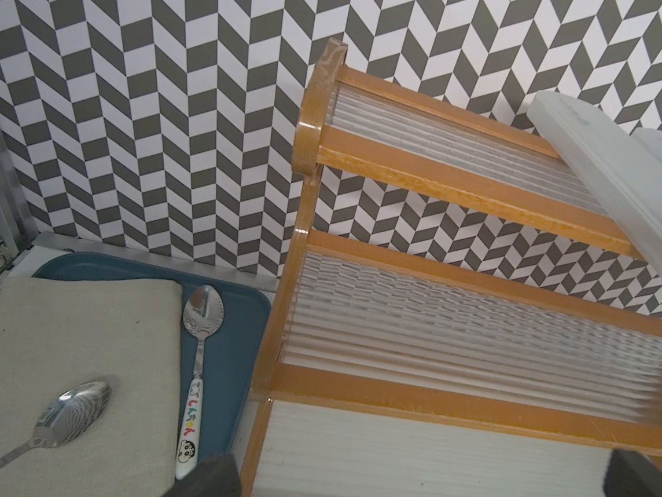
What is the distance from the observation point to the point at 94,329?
0.42 m

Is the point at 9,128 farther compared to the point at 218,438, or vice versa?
the point at 9,128

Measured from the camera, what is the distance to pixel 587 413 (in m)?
0.28

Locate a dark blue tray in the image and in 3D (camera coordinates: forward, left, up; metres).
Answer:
(235,314), at (0.468, 0.102, -0.070)

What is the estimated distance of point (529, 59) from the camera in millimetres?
322

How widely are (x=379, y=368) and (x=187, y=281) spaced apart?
291 millimetres

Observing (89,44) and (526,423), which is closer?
(526,423)

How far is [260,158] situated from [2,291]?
0.27 meters

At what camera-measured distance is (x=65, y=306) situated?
0.43 m

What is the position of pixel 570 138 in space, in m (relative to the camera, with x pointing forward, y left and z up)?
(0.241, -0.165, 0.071)

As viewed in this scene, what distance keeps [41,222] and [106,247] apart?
70 mm

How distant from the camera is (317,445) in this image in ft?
1.25

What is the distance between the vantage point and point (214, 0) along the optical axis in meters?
0.34

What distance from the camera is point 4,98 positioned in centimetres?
42.6

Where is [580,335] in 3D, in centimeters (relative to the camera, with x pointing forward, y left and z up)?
(33.4, -23.7, -7.7)

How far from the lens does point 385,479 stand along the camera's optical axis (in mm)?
370

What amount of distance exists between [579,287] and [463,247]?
191 mm

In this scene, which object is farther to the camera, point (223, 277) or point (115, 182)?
point (223, 277)
